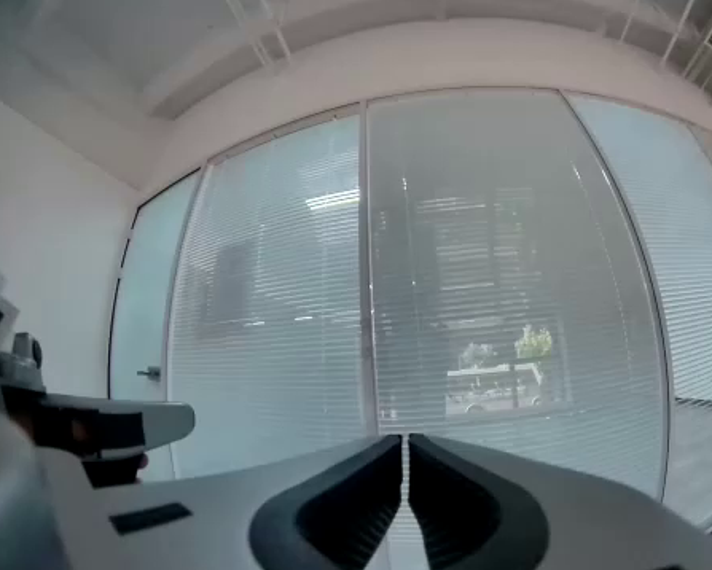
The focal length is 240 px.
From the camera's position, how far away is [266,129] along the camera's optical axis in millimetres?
1542

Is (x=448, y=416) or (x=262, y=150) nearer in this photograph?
(x=448, y=416)

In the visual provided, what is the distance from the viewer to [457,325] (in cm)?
78.0

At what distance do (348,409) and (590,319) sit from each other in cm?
96.4

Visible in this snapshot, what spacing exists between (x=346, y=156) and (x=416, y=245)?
66.2cm

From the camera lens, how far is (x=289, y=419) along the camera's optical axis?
84.5 centimetres

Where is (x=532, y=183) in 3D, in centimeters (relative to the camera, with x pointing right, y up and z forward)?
(75.7, 48.2, 87.4)

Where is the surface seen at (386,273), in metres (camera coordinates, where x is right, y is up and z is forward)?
(0.116, 0.047, 0.931)

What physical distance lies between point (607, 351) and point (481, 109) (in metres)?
1.379

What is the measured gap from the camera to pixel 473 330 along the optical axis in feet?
2.481

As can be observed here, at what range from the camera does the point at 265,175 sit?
1.378 meters

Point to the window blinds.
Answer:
[492,284]

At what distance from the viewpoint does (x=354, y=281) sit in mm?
955

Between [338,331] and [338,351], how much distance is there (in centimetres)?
7.2

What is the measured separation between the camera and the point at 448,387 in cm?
71.8

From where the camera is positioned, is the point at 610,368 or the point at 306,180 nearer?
the point at 610,368

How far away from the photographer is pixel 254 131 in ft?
5.104

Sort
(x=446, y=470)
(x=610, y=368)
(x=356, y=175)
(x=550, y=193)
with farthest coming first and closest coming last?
(x=356, y=175) → (x=550, y=193) → (x=610, y=368) → (x=446, y=470)
